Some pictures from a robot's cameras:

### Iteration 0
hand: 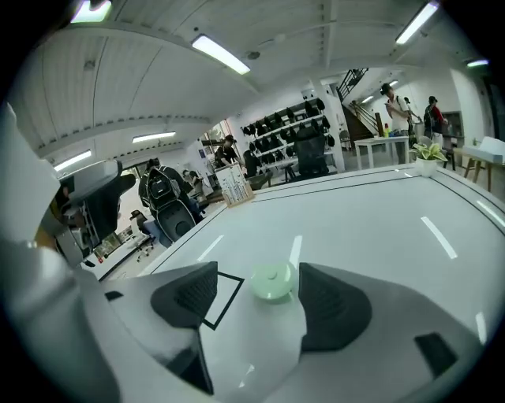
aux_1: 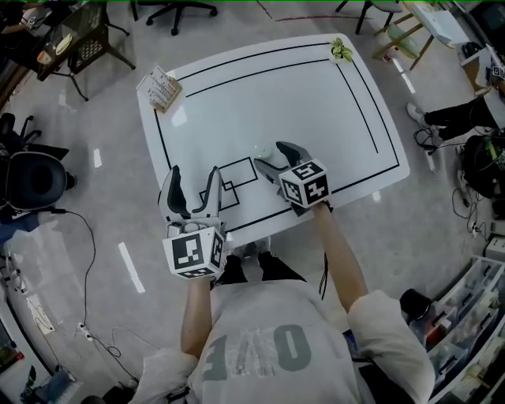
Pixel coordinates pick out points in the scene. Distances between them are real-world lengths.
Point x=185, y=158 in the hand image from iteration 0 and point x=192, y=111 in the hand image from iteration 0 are 2.29 m apart.

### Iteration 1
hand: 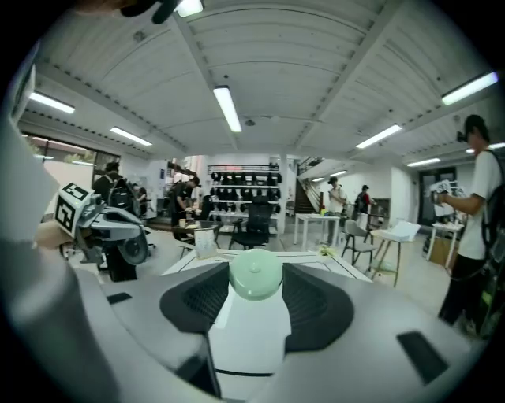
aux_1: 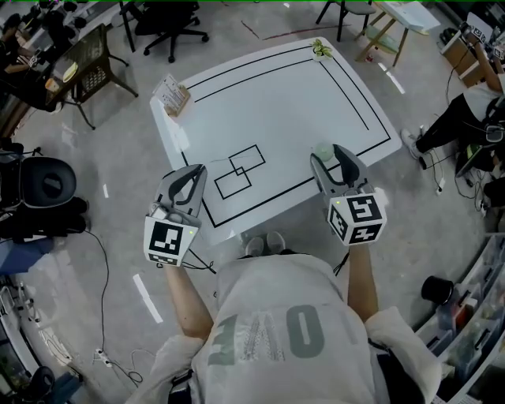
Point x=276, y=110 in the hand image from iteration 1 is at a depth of 2.02 m.
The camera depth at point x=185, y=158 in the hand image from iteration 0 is 4.41 m.
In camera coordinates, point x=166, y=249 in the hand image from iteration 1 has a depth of 2.18 m.
